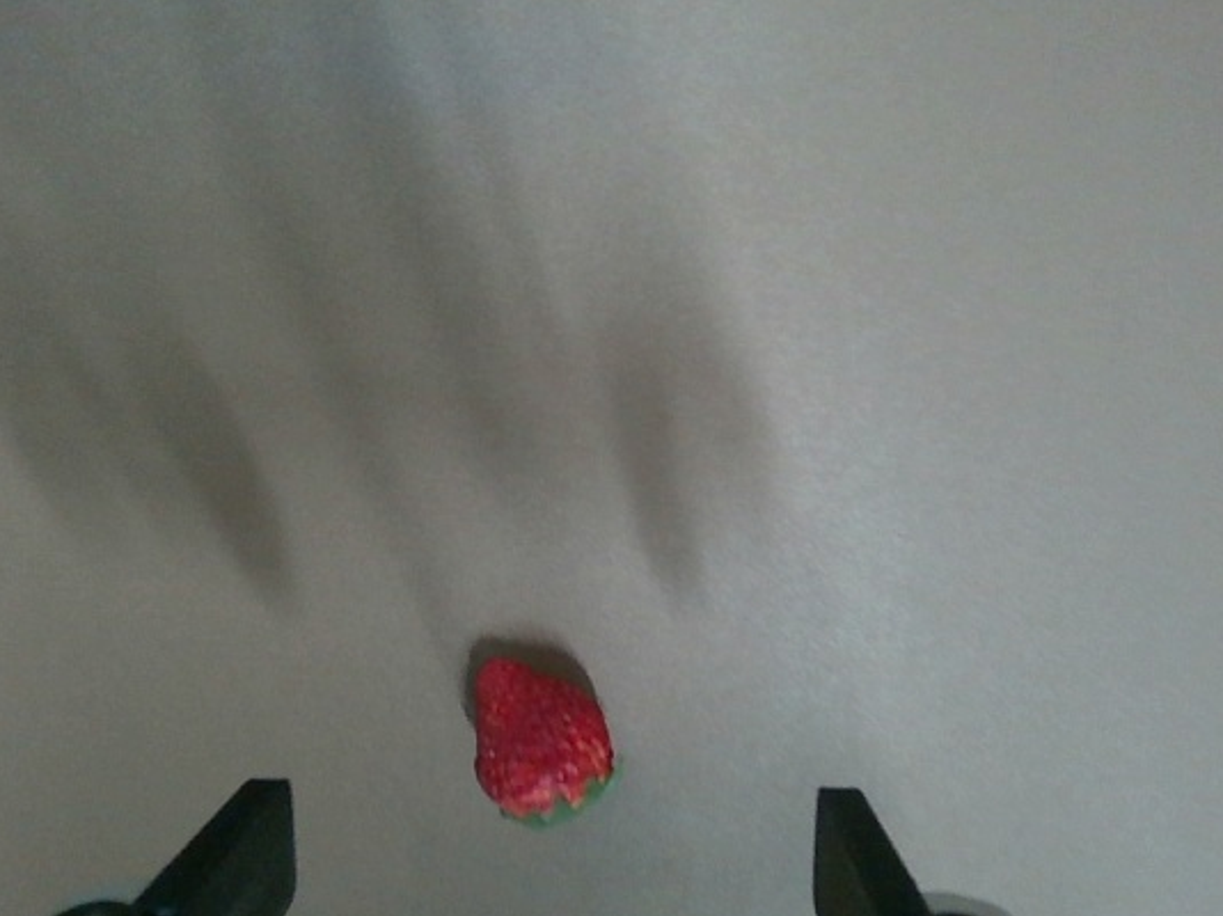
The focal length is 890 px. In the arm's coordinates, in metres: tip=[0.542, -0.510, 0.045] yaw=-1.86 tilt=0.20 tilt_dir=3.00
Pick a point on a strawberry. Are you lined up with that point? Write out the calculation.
Strawberry: at (546, 756)
Going straight down, the gripper lands at: (559, 747)
Gap right in the image ~ -0.004 m
Gap up in the image ~ -0.002 m
Image right, in the arm's axes = (cos(yaw), sin(yaw)) = (cos(-1.86), sin(-1.86)) = (-0.285, -0.958)
Image up, in the arm's axes = (-sin(yaw), cos(yaw)) = (0.958, -0.285)
Move = gap right * image right + gap up * image up = -0.004 * (-0.285, -0.958) + (-0.002) * (0.958, -0.285) = (-0.001, 0.004) m
Goal = tip + move = (0.542, -0.510) + (-0.001, 0.004) = (0.541, -0.506) m
Distance to move = sqrt((-0.001)**2 + 0.004**2) = 0.004 m
Lined up (within 0.02 m)? 0.004 < 0.02, so yes
